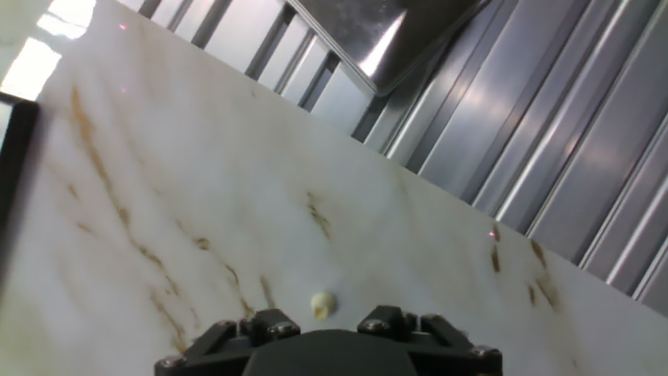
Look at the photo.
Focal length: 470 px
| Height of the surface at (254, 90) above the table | 0 mm |
